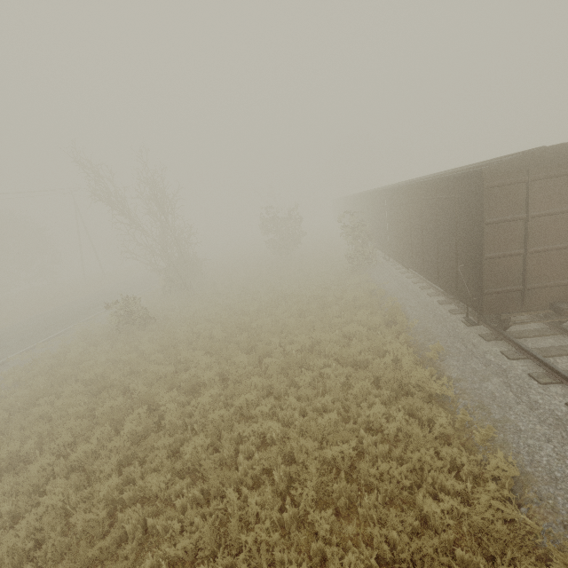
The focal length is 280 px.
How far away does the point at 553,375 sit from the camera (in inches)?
253

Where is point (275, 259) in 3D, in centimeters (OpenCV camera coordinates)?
(-88, -256, 2978)

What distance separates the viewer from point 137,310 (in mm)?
15883

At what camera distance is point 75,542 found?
536 cm

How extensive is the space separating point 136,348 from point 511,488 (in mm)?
14186

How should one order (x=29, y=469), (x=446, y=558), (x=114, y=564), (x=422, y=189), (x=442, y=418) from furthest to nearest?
1. (x=422, y=189)
2. (x=29, y=469)
3. (x=442, y=418)
4. (x=114, y=564)
5. (x=446, y=558)

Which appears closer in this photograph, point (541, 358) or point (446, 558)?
point (446, 558)

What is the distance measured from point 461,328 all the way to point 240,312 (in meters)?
10.7

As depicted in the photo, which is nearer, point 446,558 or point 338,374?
point 446,558

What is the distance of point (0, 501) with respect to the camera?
6.30 meters

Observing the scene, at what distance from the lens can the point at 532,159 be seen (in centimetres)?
639

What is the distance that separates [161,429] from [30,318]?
2228 cm

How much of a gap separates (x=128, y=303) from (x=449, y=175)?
15997 mm

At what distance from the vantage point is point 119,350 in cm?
1255

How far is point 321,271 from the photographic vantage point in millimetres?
21672

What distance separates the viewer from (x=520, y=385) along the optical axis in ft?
21.2

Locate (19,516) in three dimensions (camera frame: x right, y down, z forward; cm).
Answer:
(-570, 499, 611)

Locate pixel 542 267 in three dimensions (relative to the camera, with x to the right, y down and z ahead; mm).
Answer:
(6419, -407, 7047)

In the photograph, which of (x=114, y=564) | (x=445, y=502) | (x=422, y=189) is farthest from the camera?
(x=422, y=189)

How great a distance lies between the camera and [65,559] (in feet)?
16.8

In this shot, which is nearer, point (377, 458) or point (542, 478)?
point (542, 478)

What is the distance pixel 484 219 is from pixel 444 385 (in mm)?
4115
